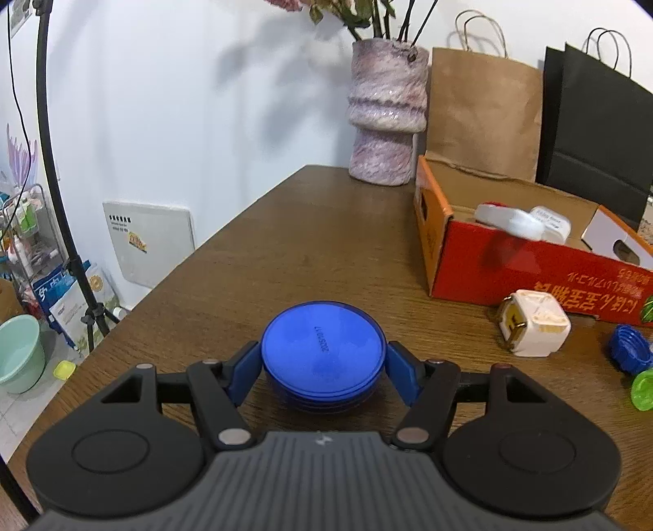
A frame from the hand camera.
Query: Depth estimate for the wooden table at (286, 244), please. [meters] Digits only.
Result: 0.300
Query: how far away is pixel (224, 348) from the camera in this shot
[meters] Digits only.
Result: 0.185
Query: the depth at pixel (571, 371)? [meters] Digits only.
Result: 0.164
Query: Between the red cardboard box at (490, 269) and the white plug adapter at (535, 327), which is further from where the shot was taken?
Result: red cardboard box
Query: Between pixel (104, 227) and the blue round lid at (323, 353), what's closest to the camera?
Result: blue round lid at (323, 353)
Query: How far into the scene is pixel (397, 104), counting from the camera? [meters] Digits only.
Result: 0.394
